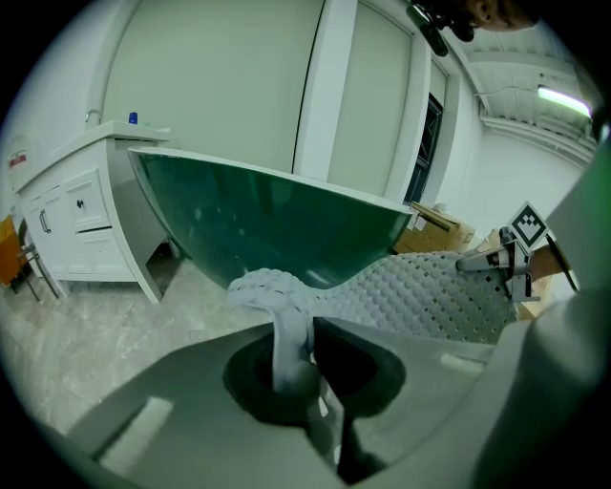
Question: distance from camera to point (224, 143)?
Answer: about 703 millimetres

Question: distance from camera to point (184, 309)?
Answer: about 464 millimetres

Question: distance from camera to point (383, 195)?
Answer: about 1298 millimetres

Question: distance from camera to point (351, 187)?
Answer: about 1144 millimetres

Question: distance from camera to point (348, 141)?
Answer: about 931 millimetres

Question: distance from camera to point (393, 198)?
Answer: about 1215 millimetres

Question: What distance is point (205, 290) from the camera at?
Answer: about 571 millimetres

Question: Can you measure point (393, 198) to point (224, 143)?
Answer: about 1435 millimetres

